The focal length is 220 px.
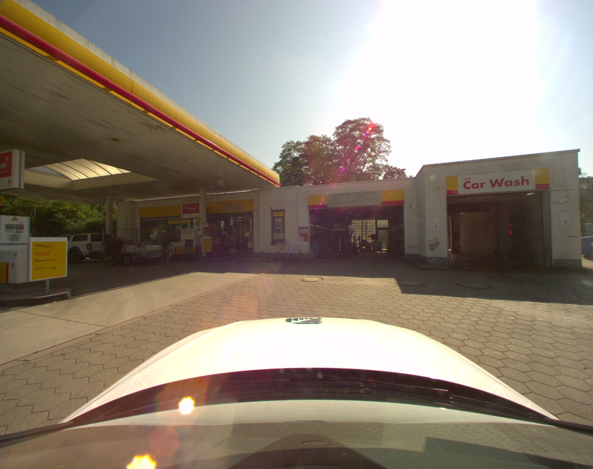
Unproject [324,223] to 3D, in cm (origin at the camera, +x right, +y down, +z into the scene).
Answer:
(184, -77, 1731)

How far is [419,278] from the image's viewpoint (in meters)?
7.27

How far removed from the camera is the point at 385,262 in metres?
11.5

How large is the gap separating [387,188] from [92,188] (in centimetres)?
1820

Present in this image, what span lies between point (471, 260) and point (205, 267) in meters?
13.6

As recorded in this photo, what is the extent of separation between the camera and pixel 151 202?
58.2 ft

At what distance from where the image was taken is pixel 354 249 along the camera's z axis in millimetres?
20109

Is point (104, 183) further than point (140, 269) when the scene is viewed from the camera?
Yes

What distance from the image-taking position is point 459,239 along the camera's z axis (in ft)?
61.8

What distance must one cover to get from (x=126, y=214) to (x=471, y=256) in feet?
84.4

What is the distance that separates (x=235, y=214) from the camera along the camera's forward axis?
1539cm

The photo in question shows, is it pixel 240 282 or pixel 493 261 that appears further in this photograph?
pixel 493 261

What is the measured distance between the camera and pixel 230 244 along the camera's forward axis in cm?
1561

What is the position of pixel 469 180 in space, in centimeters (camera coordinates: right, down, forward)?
(722, -221, 947)

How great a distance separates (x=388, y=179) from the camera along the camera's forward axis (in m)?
12.4

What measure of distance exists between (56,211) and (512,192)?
35494mm

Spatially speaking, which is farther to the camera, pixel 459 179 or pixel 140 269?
pixel 140 269

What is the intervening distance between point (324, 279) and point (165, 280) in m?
5.62

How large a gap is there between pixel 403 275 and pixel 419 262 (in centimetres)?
311

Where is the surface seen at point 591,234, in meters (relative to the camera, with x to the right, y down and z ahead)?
(18.92, 0.08, 14.43)

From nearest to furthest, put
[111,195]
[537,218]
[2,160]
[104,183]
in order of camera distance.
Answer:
[2,160] → [537,218] → [104,183] → [111,195]

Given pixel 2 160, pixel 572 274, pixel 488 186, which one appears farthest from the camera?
pixel 488 186

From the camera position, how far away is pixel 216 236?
52.8 ft
